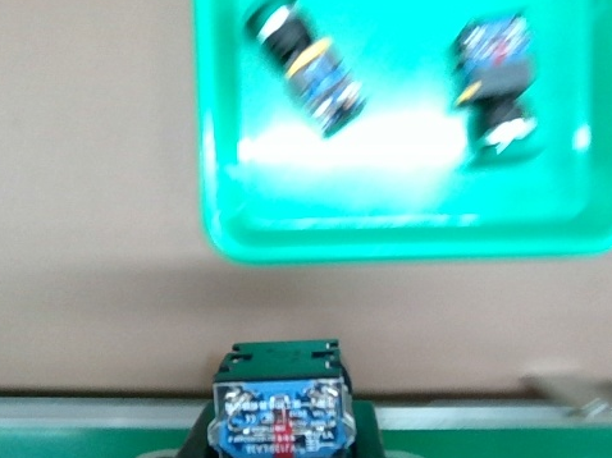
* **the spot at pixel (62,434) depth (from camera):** 0.242 m
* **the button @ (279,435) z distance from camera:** 0.120 m
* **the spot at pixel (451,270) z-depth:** 0.306 m
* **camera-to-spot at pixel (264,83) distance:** 0.303 m
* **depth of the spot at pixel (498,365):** 0.307 m
